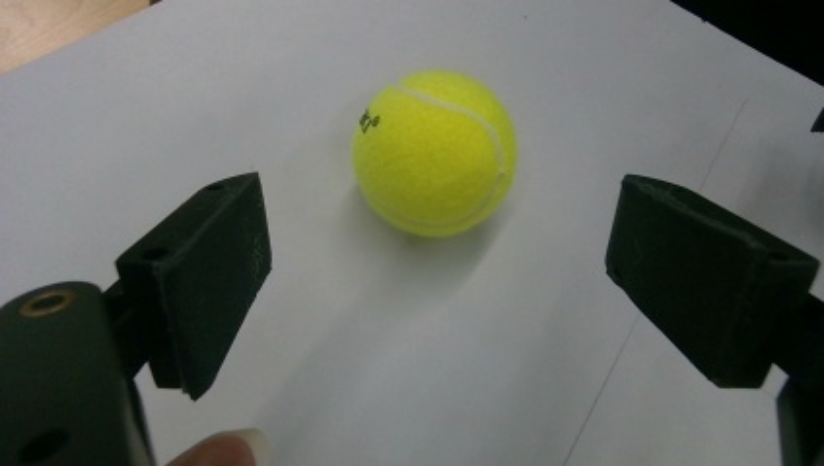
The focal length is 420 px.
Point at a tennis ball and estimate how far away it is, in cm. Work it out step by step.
Position in the image: (434, 140)
Endpoints: (434, 70), (434, 235)
Apparent size = 235 - 70 = 165 px
Physical size ≈ 6.2 cm
Depth = focal length × physical size / apparent size = 420 × 6.2 / 165 = 15.8 cm
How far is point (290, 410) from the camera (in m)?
0.153
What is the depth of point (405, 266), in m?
0.186
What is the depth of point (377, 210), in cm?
17.0
